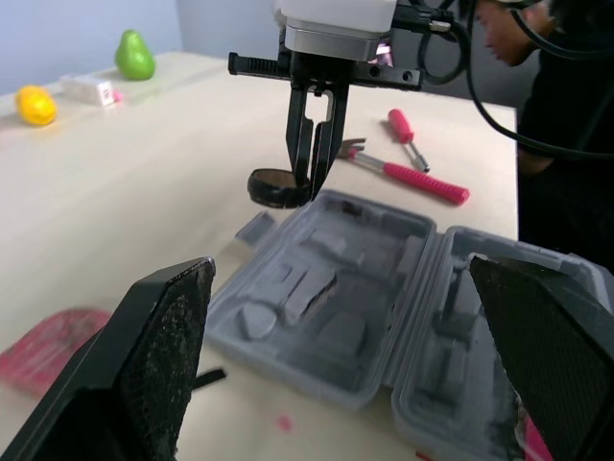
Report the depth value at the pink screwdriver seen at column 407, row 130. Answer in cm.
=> 50.7
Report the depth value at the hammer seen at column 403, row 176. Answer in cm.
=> 42.1
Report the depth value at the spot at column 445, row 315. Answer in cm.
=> 25.2
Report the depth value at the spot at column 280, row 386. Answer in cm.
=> 21.8
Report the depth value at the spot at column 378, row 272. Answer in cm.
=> 29.1
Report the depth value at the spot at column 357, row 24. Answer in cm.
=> 15.0
